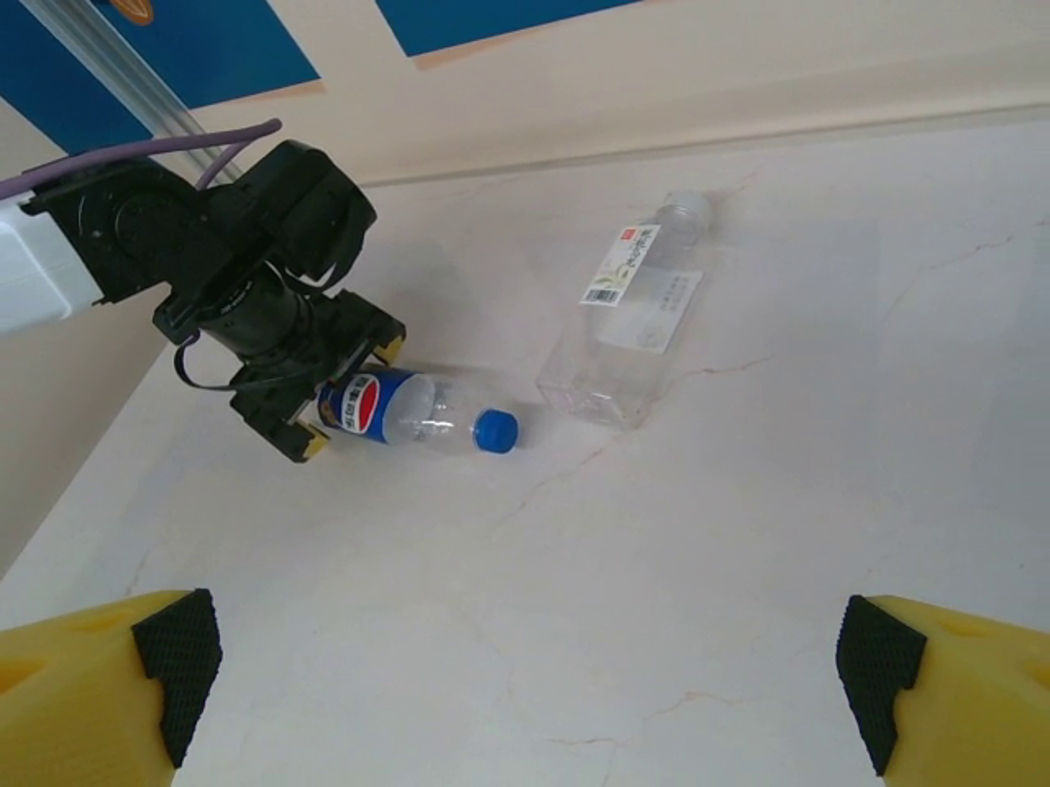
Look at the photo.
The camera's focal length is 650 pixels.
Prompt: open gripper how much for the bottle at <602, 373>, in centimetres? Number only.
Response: 7

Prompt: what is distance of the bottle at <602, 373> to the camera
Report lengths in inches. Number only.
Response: 19

